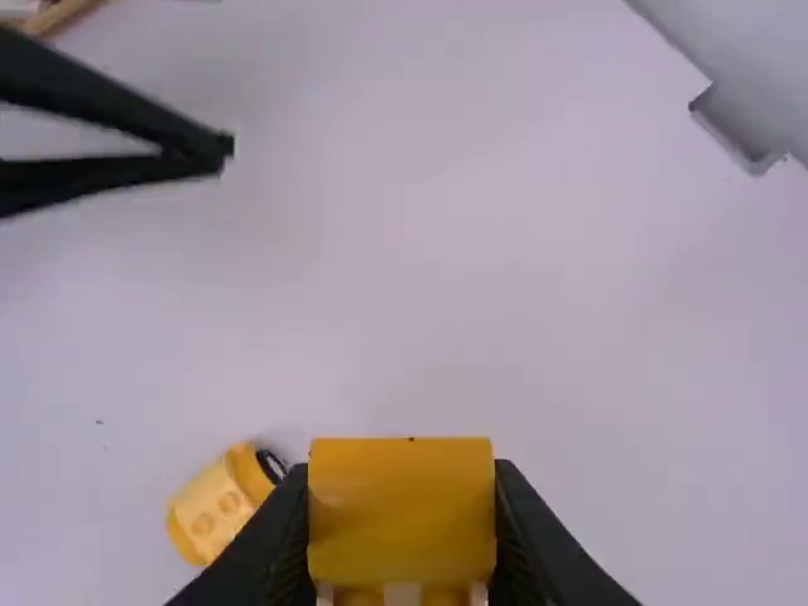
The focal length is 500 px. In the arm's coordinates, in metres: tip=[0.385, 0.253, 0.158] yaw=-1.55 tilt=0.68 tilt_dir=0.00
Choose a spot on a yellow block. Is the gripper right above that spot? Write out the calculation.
Yellow block: at (402, 506)
Going straight down, the gripper lands at: (409, 490)
Error right in the image ≈ -0.001 m
Error up in the image ≈ -0.001 m
Image right, in the arm's axes = (cos(yaw), sin(yaw)) = (cos(-1.55), sin(-1.55)) = (0.021, -1.000)
Image up, in the arm's axes = (-sin(yaw), cos(yaw)) = (1.000, 0.021)
Move = error right × image right + error up × image up = -0.001 × (0.021, -1.000) + (-0.001) × (1.000, 0.021) = (-0.001, 0.001) m
Target = tip + move = (0.385, 0.253) + (-0.001, 0.001) = (0.384, 0.254) m
Distance to move = √((-0.001)² + 0.001²) = 0.001 m
Lined up (within 0.02 m)? 0.001 < 0.02, so yes
